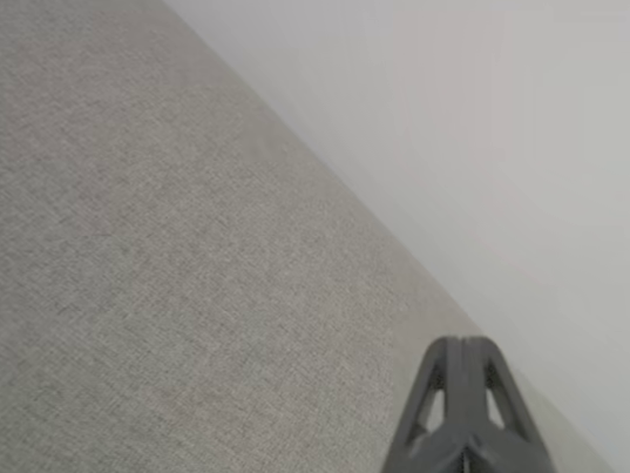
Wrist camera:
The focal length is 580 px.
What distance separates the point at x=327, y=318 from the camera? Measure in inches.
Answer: 13
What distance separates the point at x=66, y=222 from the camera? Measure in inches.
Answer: 10
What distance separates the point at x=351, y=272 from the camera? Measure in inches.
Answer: 15
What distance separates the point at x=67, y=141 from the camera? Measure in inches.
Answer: 11
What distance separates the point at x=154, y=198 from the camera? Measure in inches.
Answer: 12
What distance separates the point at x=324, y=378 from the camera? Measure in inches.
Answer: 11
